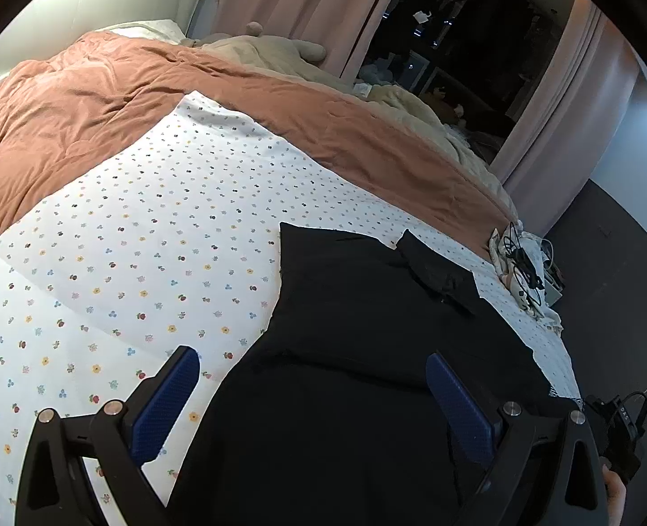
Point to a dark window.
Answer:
(459, 30)

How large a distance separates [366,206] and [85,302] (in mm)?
457

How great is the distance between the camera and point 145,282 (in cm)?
20.9

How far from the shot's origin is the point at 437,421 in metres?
0.221

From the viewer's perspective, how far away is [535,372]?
0.338 meters

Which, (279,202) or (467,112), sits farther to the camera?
(467,112)

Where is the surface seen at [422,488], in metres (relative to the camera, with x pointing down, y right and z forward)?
(0.189, 0.088, 0.165)

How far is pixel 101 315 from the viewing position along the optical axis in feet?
0.542

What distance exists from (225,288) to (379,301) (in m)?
0.163

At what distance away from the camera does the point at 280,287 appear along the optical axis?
263 mm

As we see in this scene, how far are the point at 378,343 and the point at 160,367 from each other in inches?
7.54

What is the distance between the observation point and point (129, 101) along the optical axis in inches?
13.84

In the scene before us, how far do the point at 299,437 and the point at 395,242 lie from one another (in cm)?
36.3

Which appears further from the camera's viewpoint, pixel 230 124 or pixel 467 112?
pixel 467 112

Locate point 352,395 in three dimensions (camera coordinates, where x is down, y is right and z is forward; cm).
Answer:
(11.0, 2.5, 21.0)

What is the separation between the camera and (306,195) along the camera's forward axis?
0.444 metres

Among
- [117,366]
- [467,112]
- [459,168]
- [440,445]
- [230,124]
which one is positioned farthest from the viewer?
[467,112]

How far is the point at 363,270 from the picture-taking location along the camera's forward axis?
0.323m
